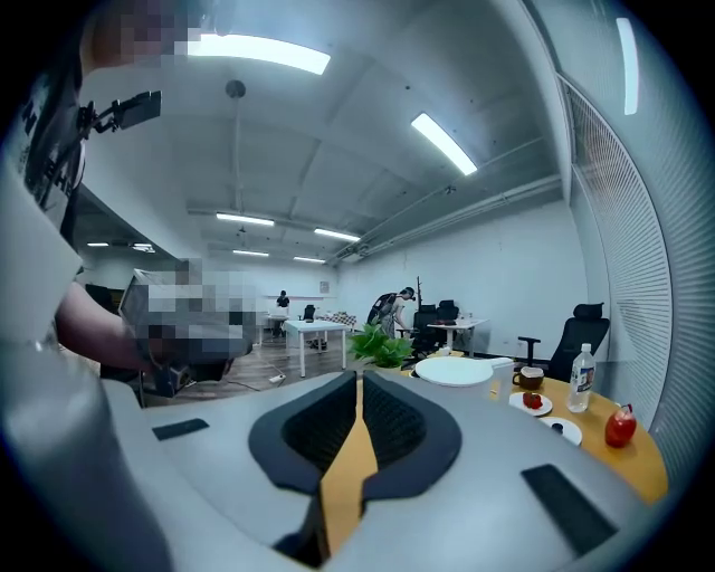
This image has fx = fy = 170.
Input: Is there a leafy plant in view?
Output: Yes, there is.
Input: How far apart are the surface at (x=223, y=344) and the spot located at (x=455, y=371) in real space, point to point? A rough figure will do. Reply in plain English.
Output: The vector from the surface at (x=223, y=344) to the spot located at (x=455, y=371) has a length of 33 cm.
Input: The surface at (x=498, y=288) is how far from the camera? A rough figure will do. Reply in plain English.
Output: The photo places the surface at (x=498, y=288) at a depth of 259 cm.
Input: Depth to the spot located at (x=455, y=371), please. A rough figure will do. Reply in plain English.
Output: Measured from the camera, the spot located at (x=455, y=371) is 24 cm away.
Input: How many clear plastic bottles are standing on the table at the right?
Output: Just one
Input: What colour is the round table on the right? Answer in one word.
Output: Orange
